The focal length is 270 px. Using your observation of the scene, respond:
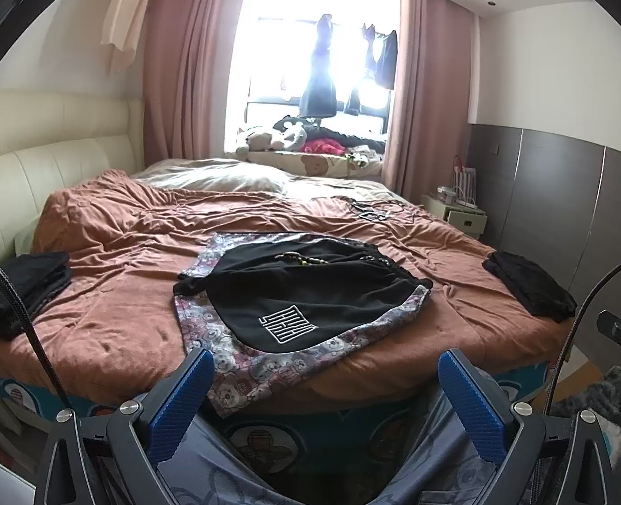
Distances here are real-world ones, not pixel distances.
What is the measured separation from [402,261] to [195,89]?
181.9cm

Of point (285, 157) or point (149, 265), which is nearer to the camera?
point (149, 265)

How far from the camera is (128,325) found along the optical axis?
0.389 metres

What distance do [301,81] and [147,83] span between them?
1461mm

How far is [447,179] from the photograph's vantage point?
201.8 centimetres

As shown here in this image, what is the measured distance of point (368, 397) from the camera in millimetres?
364

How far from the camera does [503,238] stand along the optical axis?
5.267ft

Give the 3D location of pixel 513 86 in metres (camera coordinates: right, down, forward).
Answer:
(1.505, -1.306, 1.333)

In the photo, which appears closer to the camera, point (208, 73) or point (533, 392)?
point (533, 392)

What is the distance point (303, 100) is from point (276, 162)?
0.735 m

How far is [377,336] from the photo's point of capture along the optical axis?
0.417 m

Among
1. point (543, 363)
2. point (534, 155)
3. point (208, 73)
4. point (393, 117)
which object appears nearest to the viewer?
point (543, 363)

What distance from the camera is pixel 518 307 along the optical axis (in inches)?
20.93

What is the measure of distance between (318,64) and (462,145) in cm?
144.4

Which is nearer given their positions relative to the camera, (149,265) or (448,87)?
(149,265)

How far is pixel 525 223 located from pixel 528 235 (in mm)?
88

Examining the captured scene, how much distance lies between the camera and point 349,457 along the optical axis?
1.388ft

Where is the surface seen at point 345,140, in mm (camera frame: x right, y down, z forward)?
(283, -937, 2121)

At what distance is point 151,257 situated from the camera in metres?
0.667

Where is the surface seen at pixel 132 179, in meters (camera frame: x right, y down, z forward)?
(-0.902, -0.377, 1.121)

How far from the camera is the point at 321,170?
2014 mm

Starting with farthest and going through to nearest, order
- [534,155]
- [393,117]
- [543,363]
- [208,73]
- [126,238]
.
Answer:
[393,117]
[208,73]
[534,155]
[126,238]
[543,363]

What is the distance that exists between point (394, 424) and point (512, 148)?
6.545 feet
